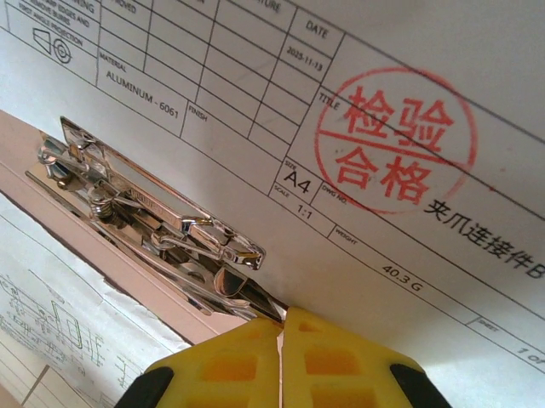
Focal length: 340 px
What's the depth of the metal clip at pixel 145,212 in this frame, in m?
It's roughly 0.106 m from the lens.

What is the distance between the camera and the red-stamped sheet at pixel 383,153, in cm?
The depth is 5.8 cm.

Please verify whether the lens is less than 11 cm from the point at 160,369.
yes

